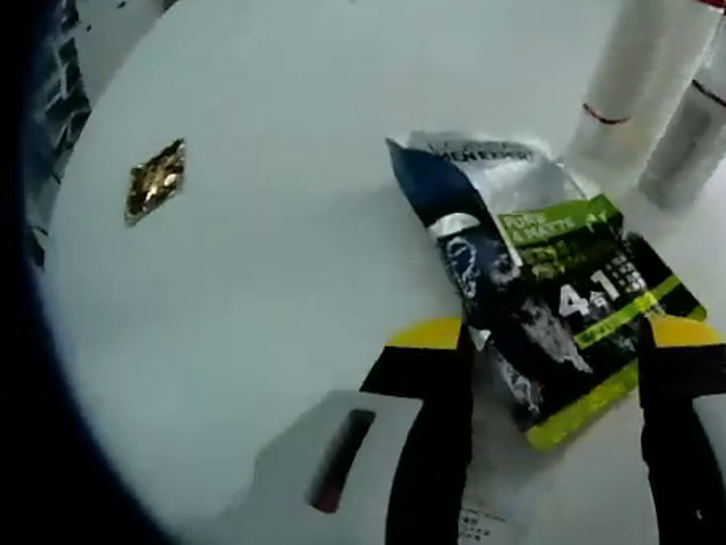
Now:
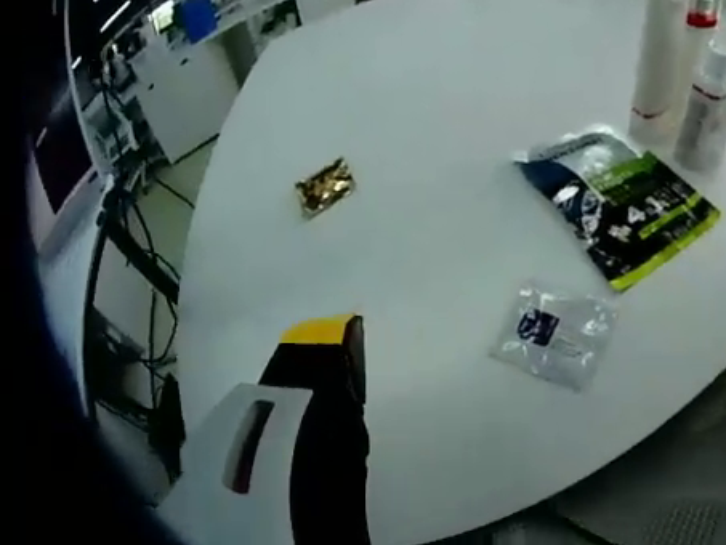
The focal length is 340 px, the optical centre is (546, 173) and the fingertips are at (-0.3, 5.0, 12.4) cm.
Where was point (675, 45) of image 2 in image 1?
[667, 23]
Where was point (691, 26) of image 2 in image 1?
out of view
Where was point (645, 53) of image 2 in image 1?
[623, 22]
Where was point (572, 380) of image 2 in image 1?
out of view
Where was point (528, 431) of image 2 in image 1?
out of view
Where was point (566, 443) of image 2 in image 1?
out of view
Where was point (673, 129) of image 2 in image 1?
[645, 145]
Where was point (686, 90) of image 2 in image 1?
[675, 92]
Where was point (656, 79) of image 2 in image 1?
[632, 65]
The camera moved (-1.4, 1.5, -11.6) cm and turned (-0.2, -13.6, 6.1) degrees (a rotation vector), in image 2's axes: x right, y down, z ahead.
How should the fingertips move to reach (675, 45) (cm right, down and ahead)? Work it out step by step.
Same point in image 1: (667, 23)
Lens distortion: large, but it has little effect on this depth
Without the rotation = (667, 23) rotated by (0.2, 13.6, -6.1) degrees = (749, -14)
Shift in x = 749 - 675 = 74 px
Pixels from centre = 749 - 546 = 203 px
Depth = (focal length * move right - pixels from centre * move ahead) / shift = (340 * (-1.4) - 203 * (-11.6)) / 74 = (-476 - (-2354.8)) / 74 = 1878.8 / 74 = 25.4 cm
Right of the camera: about 10.7 cm
Down from the camera: about -10.6 cm
Offset = (right, down, depth) - fingertips = (10.7, -10.6, 25.4) - (-0.3, 5.0, 12.4) = (11.0, -15.6, 13.0) cm
Between the fingers? no
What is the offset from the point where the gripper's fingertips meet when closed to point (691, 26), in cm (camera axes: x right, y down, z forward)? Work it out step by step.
Same point in image 1: out of view, so can't triangulate
Depth by eye: about 26.7 cm
Right of the camera: about 13.2 cm
Down from the camera: about -13.3 cm
Offset = (right, down, depth) - fingertips = (13.2, -13.3, 26.7) - (-0.3, 5.0, 12.4) = (13.5, -18.3, 14.3) cm
Between the fingers? no
